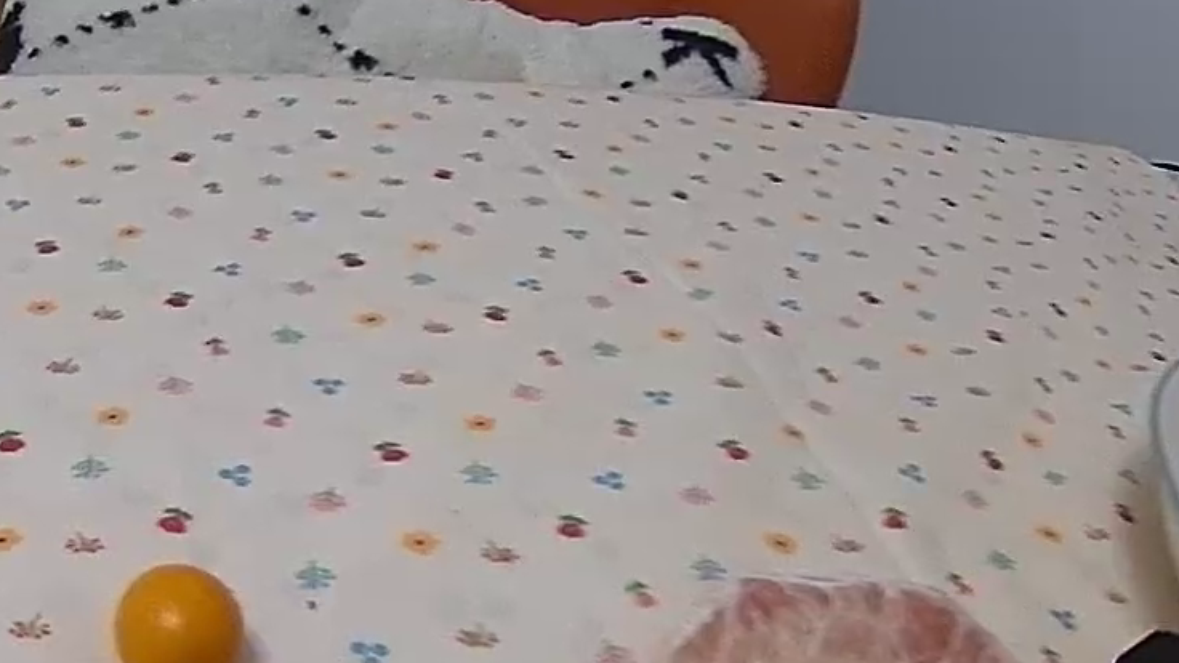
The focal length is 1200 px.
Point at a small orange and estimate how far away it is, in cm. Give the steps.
Position in the image: (175, 634)
Edges: (112, 636), (247, 636)
Size in pixels = 247 - 112 = 135 px
True size ≈ 2.5 cm
Depth = focal length * true size / size in pixels = 1200 * 2.5 / 135 = 22.2 cm
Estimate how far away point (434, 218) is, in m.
0.38
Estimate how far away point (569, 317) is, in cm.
34.8
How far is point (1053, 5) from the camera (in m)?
1.22
